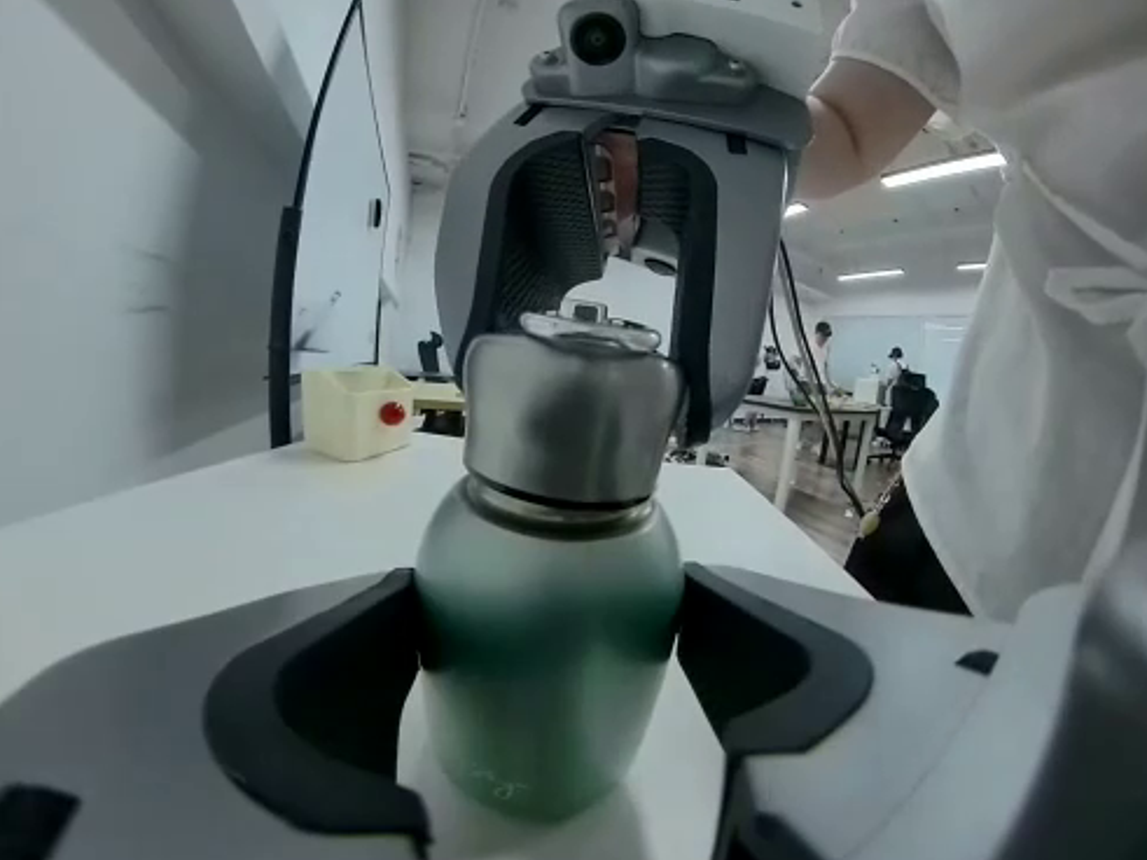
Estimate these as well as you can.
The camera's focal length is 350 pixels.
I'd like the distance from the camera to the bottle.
About 74 mm.
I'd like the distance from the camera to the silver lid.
About 72 mm.
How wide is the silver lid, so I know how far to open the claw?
About 49 mm.
